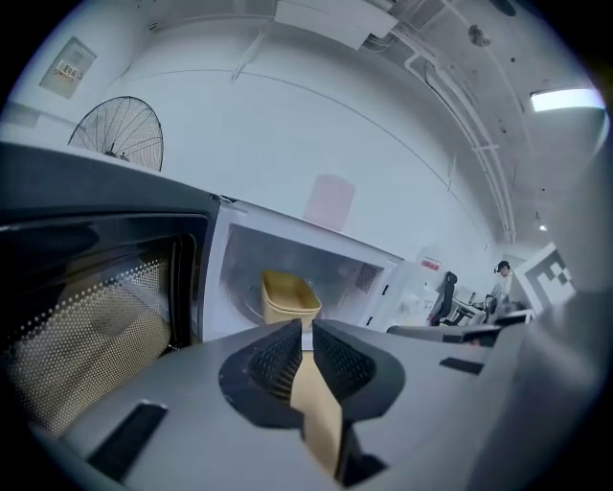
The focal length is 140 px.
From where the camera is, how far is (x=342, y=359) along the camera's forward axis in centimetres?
7.2

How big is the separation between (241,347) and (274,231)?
151mm

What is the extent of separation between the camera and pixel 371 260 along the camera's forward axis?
0.256 metres

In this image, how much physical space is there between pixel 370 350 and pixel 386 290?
0.281 m

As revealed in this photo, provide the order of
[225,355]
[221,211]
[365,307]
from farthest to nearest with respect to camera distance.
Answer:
1. [365,307]
2. [221,211]
3. [225,355]

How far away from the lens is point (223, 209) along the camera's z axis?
165 millimetres

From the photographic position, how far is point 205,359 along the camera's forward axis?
0.048 metres

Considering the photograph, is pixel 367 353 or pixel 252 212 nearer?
pixel 367 353

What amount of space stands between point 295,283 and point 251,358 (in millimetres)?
342

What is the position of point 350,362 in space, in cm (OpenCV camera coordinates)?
(2.4, 6.4, 6.5)

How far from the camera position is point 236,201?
16.9cm

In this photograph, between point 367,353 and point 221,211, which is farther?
point 221,211

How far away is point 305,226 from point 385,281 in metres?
0.217

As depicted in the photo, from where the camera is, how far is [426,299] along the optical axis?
1.263 meters

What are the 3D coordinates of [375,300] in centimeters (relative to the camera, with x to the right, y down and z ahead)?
(15.4, 12.0, 29.2)

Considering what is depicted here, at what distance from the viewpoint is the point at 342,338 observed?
2.93 inches

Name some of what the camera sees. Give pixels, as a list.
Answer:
- microwave door [86, 308]

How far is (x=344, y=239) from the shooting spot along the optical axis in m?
0.227
